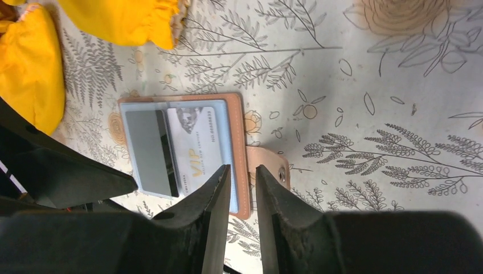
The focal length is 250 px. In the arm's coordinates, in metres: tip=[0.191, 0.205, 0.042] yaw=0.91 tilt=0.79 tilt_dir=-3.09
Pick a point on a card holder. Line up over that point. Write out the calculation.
Card holder: pixel (258, 156)
Spot straight below the gripper: (272, 150)
Error right in the picture ~ -0.012 m
Error up in the picture ~ -0.008 m
Picture right, in the arm's axes = (cos(yaw), sin(yaw)) = (cos(0.91), sin(0.91)) = (0.614, 0.790)
Picture up, in the arm's axes = (-sin(yaw), cos(yaw)) = (-0.790, 0.614)
Move = error right * picture right + error up * picture up = -0.012 * (0.614, 0.790) + (-0.008) * (-0.790, 0.614) = (-0.001, -0.014) m
Target = tip + move = (0.191, 0.205) + (-0.001, -0.014) = (0.190, 0.191) m
Length of the move = sqrt((-0.001)**2 + (-0.014)**2) = 0.014 m
Lined up before moving (within 0.02 m)? 0.014 < 0.02, so yes
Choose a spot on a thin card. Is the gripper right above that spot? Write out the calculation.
Thin card: pixel (193, 129)
Spot straight below the gripper: (272, 150)
Error right in the picture ~ -0.069 m
Error up in the picture ~ 0.007 m
Picture right, in the arm's axes = (cos(yaw), sin(yaw)) = (cos(0.91), sin(0.91)) = (0.614, 0.790)
Picture up, in the arm's axes = (-sin(yaw), cos(yaw)) = (-0.790, 0.614)
Move = error right * picture right + error up * picture up = -0.069 * (0.614, 0.790) + 0.007 * (-0.790, 0.614) = (-0.048, -0.050) m
Target = tip + move = (0.191, 0.205) + (-0.048, -0.050) = (0.143, 0.155) m
Length of the move = sqrt((-0.048)**2 + (-0.050)**2) = 0.069 m
Lined up (within 0.02 m)? 0.069 >= 0.02, so no
